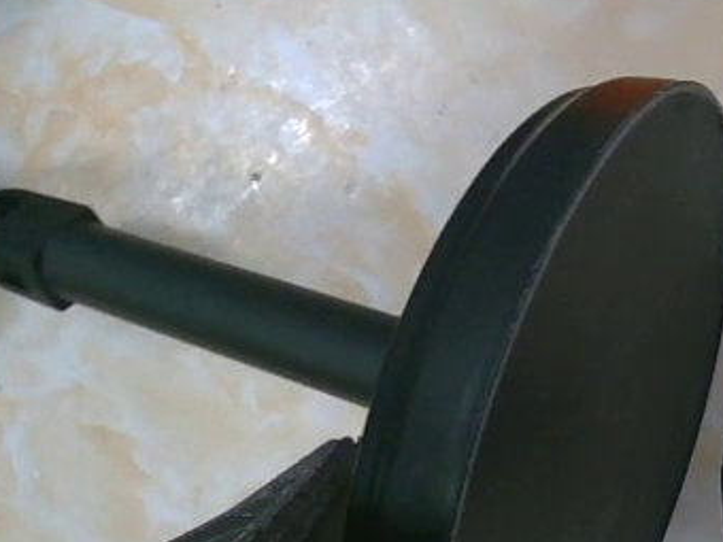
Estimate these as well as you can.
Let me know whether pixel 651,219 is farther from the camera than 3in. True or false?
true
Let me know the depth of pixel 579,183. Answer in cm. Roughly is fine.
It's 11cm away.
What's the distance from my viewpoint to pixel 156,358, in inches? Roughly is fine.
I'd say 9in.
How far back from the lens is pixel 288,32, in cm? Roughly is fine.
23cm or so.
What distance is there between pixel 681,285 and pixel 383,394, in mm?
About 63mm.
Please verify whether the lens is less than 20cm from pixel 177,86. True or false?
false
